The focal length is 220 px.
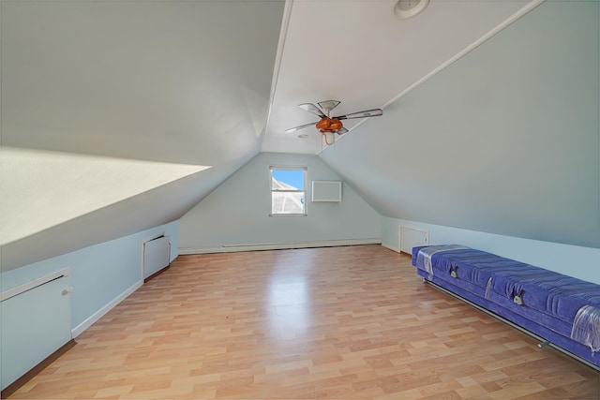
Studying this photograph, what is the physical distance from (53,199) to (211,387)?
1514 millimetres

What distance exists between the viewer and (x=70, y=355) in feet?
5.97

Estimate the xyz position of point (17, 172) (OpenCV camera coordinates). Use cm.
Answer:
(-111, -11, 88)

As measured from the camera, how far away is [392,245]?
5.44 m

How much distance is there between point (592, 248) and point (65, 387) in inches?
181

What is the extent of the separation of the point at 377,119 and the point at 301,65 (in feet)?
4.39

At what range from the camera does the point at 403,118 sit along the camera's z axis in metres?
2.39

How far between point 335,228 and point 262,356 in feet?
13.5

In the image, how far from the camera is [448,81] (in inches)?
69.4

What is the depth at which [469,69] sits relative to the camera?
62.9 inches

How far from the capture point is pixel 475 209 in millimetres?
2896

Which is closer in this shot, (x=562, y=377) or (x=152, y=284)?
(x=562, y=377)

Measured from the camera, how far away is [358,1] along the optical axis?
1191mm

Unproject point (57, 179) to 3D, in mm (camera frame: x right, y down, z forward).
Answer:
(-1165, -99, 1079)

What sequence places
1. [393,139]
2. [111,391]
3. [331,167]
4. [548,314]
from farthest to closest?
1. [331,167]
2. [393,139]
3. [548,314]
4. [111,391]

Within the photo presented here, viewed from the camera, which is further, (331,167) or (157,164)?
(331,167)

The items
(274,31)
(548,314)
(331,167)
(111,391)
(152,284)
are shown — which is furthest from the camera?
(331,167)

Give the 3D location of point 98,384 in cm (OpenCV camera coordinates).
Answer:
(-139, 128, 155)

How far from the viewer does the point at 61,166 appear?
103 centimetres

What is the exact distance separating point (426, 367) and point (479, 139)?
193 cm

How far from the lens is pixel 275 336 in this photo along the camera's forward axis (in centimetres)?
211

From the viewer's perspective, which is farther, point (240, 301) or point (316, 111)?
point (240, 301)

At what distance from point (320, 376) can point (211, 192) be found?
426 centimetres
